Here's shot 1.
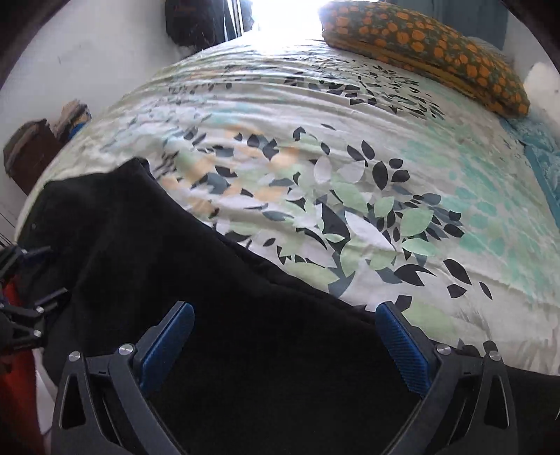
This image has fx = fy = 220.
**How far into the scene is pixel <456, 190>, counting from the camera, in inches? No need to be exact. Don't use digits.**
Eight inches

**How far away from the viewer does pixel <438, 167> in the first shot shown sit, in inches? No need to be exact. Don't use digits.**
Nine inches

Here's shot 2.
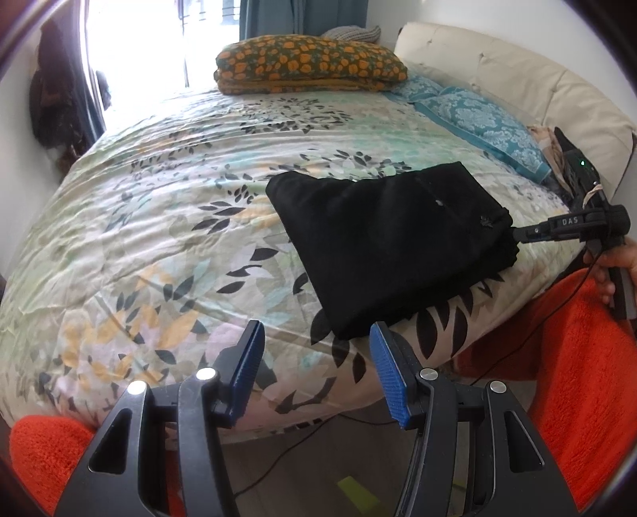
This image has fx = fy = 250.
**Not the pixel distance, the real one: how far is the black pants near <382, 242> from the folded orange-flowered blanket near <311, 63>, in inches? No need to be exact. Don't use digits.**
Forty-one inches

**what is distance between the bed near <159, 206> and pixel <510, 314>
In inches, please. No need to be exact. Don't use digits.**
Twenty-three inches

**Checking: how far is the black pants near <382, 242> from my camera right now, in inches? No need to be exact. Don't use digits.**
Ten inches

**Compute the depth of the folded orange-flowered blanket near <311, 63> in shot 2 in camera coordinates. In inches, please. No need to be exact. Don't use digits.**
Thirty-two inches

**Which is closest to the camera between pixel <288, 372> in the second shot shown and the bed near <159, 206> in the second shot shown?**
Pixel <288, 372> in the second shot shown

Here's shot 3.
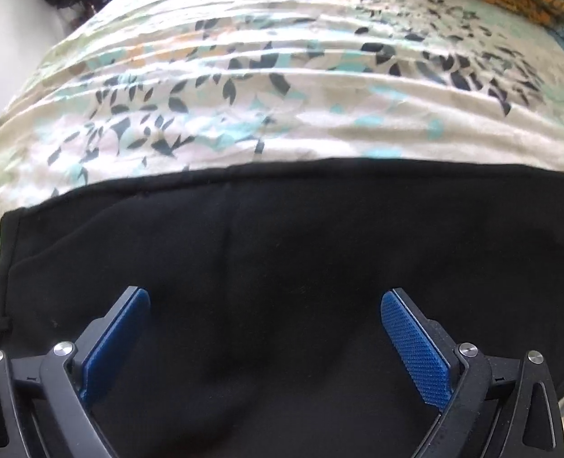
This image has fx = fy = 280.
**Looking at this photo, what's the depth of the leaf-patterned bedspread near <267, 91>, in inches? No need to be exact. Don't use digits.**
Nine inches

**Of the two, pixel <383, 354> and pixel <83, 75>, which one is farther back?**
Pixel <83, 75>

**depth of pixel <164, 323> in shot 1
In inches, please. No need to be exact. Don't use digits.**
Three inches

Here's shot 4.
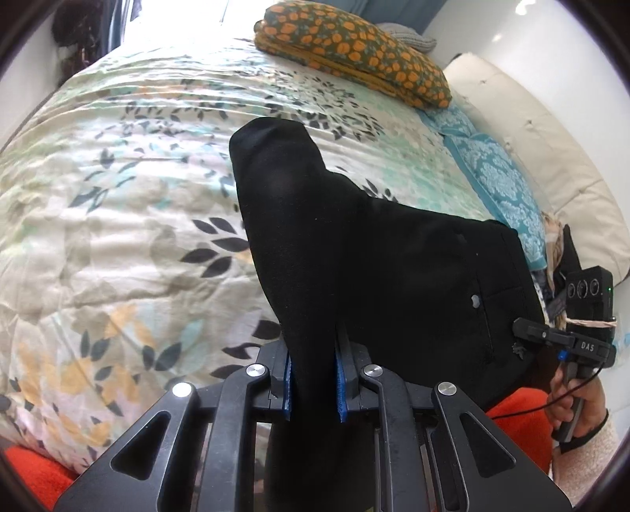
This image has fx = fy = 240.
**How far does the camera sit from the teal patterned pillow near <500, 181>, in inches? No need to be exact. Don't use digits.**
Twenty-eight inches

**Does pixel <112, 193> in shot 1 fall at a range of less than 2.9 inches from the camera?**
No

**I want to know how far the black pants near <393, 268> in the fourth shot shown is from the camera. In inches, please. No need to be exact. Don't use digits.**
Seven inches

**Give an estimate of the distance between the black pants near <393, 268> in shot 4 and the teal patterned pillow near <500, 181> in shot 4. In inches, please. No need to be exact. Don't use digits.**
Thirty-six inches

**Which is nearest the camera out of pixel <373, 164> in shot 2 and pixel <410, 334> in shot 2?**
Pixel <410, 334> in shot 2

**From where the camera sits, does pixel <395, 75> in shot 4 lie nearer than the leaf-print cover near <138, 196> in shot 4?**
No

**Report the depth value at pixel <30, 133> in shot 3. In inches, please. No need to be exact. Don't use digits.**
Ten inches

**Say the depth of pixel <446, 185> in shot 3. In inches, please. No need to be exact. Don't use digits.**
Seven inches

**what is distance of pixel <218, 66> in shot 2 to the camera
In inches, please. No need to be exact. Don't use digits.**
Twenty-eight inches

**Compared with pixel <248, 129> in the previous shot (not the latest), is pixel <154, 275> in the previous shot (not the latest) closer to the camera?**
Yes

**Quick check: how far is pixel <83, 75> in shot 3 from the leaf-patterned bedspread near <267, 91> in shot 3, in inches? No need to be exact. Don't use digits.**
Twelve inches

